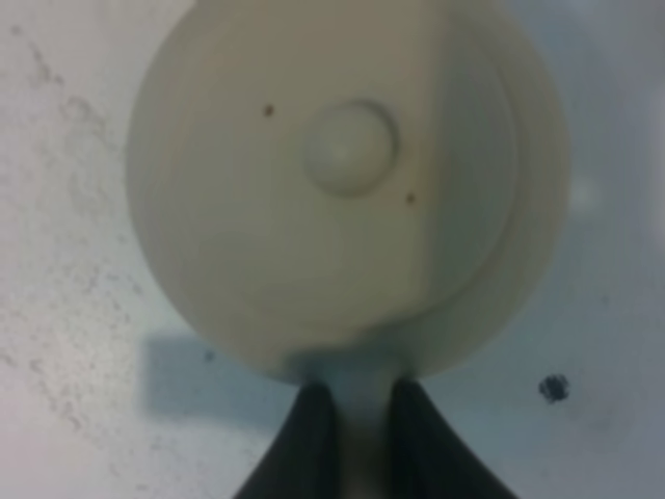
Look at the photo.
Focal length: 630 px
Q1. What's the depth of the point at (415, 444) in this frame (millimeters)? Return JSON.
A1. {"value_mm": 93}

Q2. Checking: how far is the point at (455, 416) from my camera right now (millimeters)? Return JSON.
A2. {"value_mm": 168}

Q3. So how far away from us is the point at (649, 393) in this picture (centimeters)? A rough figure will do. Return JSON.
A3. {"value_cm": 17}

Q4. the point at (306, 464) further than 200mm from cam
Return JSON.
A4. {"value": false}

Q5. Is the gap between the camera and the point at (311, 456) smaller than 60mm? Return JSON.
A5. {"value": false}

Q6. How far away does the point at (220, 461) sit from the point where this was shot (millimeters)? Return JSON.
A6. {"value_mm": 163}

